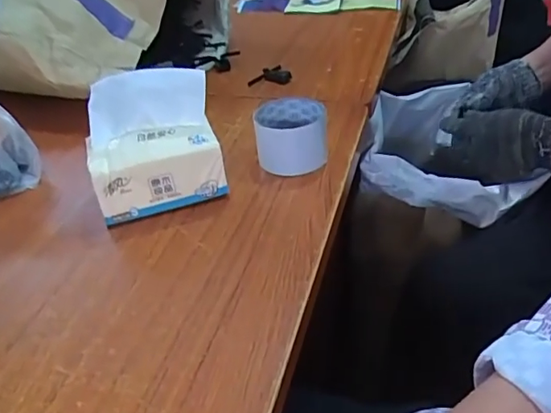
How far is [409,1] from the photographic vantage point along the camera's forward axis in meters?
1.100

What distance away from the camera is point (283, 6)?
113.3 centimetres

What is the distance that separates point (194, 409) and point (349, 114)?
45.8 centimetres

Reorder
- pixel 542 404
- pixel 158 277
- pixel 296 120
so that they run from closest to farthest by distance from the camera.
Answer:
pixel 542 404
pixel 158 277
pixel 296 120

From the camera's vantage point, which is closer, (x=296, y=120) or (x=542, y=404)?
(x=542, y=404)

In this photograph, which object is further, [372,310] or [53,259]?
[372,310]

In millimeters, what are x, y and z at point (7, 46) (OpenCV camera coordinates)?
(-367, -220, 723)

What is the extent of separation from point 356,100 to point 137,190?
1.154 ft

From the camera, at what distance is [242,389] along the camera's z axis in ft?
1.233

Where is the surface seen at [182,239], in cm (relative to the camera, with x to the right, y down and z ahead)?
(-9.3, 3.4, 52.1)

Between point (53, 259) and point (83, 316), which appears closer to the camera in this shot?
point (83, 316)

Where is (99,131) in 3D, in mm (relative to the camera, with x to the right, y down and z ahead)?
(-181, -77, 538)

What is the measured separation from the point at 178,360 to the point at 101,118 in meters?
0.269

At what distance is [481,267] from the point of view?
672 mm

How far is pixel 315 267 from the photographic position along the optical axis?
470 millimetres

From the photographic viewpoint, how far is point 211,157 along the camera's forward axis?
0.534m

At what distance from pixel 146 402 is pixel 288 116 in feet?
1.230

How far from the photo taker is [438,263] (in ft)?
2.292

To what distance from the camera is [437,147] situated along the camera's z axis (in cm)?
91.6

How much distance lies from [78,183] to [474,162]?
0.513 metres

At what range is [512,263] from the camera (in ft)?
2.142

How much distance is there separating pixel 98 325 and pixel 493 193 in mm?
501

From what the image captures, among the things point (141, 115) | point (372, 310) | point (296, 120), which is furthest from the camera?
point (372, 310)
